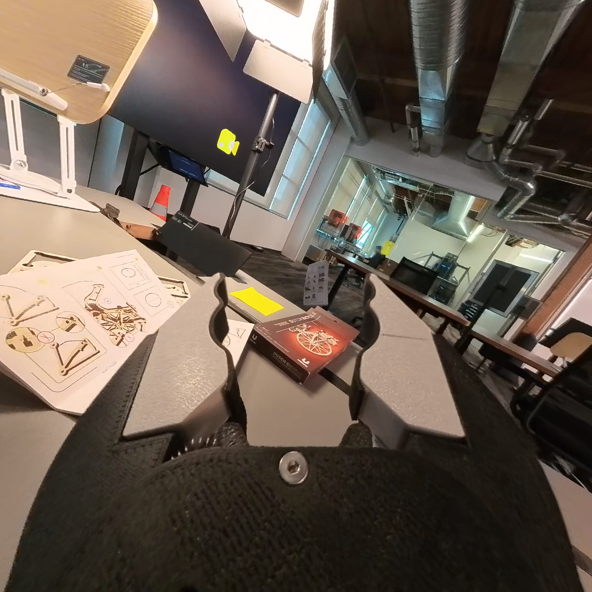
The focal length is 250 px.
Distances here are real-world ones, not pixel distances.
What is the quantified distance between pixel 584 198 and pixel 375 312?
576.2 centimetres

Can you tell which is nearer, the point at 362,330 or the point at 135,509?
the point at 135,509

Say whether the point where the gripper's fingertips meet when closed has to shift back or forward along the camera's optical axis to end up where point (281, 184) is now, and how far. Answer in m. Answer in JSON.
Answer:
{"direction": "forward", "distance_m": 4.635}

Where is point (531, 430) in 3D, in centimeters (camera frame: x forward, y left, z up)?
(138.1, -130.7, -74.6)

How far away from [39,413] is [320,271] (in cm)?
235.8

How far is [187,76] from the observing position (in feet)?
4.551

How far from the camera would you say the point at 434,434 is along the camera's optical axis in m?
0.060

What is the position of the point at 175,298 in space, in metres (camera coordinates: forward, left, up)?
(0.319, 0.155, -0.003)

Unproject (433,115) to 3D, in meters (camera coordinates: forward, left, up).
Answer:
(3.278, -1.817, 2.378)

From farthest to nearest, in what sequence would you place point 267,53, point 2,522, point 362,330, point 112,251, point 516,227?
point 516,227 → point 362,330 → point 267,53 → point 112,251 → point 2,522

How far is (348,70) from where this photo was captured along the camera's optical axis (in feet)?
10.820

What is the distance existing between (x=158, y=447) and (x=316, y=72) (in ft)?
2.272

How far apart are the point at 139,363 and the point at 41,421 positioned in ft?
0.391

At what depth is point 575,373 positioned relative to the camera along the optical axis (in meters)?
1.289

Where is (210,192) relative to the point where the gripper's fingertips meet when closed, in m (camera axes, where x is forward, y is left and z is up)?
(3.398, 1.227, 1.470)

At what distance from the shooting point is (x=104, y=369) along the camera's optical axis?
182 mm

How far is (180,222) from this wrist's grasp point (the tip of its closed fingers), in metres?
0.548

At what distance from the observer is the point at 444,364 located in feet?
0.253

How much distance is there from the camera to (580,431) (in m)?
1.289

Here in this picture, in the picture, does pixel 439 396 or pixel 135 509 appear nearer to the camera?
pixel 135 509

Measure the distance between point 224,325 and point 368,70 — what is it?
4927 millimetres

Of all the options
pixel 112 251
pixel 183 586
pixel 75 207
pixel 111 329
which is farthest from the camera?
pixel 75 207

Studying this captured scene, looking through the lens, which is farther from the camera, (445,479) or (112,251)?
(112,251)

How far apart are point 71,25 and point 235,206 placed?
0.406m

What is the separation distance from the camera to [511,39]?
202.3 cm

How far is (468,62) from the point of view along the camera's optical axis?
300.4cm

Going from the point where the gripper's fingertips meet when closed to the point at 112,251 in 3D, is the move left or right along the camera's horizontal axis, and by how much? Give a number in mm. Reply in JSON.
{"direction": "left", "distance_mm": 278}
